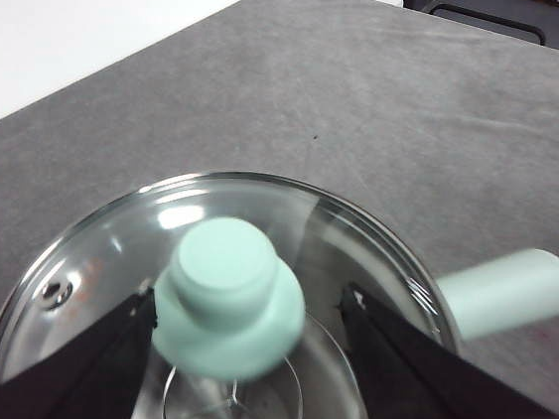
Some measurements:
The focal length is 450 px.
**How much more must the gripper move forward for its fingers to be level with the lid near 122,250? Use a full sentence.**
The fingertips would come level with the lid near 122,250 after a forward move of 2.8 inches.

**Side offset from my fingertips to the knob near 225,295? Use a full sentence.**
The arm's lateral step to align the jaws with the knob near 225,295 is 0.3 inches left.

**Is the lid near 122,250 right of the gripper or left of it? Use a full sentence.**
From the hand's current position, the lid near 122,250 is to the left.

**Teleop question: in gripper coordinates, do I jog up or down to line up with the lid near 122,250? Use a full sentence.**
In the gripper's frame, pointing straight at the lid near 122,250 requires the gripper to move down.

